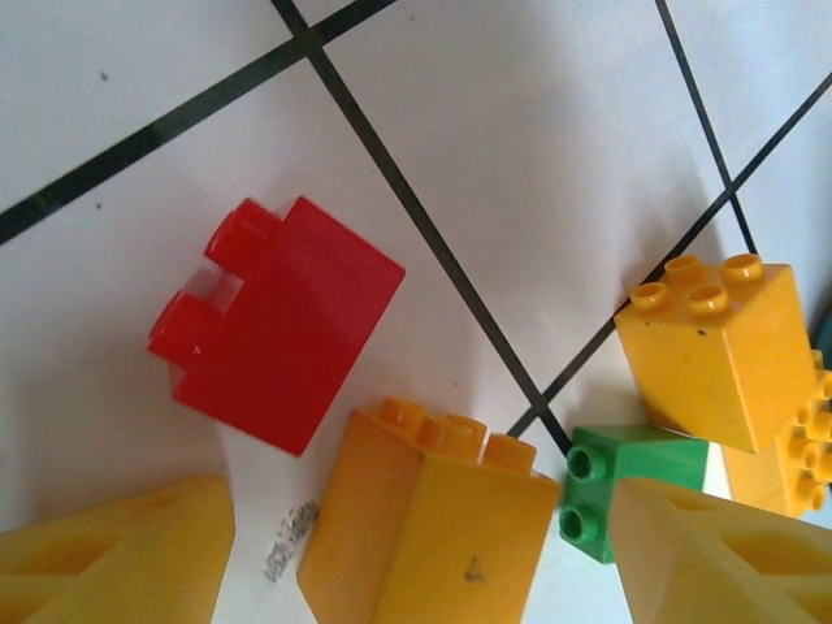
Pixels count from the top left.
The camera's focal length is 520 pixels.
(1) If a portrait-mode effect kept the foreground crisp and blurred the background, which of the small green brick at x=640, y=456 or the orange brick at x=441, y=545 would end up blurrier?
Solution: The small green brick
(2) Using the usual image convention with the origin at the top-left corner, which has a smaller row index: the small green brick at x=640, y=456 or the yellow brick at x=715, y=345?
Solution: The yellow brick
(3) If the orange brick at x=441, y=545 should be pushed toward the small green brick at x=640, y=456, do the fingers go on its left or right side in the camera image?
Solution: Left
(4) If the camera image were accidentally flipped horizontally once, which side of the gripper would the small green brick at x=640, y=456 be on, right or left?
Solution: Left
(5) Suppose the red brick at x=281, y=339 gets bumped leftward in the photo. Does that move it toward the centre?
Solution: No
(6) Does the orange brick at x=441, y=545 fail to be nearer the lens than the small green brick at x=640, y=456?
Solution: No
